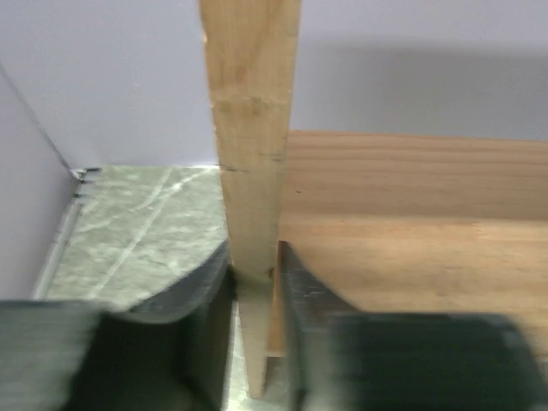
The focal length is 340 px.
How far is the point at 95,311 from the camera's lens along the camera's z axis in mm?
35

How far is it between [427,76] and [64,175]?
0.576 metres

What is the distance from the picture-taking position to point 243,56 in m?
0.063

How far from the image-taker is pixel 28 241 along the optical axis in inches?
18.02

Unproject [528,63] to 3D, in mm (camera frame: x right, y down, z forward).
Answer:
(334, -187, 438)

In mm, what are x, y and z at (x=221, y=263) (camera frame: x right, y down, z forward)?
(-17, 19, 111)

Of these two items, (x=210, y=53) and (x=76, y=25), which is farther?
(x=76, y=25)

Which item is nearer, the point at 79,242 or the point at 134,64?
the point at 134,64

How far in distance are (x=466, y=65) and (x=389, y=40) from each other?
0.117 meters

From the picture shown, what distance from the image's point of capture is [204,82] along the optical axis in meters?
0.454

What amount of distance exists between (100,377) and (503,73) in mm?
565

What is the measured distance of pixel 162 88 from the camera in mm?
459

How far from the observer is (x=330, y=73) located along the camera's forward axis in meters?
0.453

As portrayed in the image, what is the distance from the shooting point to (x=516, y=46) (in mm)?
422

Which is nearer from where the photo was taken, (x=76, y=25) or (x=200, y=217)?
(x=76, y=25)

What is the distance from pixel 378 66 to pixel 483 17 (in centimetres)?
12.7

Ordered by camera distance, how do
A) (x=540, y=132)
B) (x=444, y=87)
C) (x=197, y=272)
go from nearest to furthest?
1. (x=197, y=272)
2. (x=444, y=87)
3. (x=540, y=132)

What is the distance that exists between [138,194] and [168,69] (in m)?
0.204

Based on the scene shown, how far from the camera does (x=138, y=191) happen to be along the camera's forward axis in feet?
1.769

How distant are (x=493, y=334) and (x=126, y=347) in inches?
1.63

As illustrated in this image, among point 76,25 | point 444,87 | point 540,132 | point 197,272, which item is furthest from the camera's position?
point 540,132

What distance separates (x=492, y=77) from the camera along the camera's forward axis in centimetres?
45.8

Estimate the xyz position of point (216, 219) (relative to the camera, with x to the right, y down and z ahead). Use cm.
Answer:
(-8.8, 2.2, 51.3)
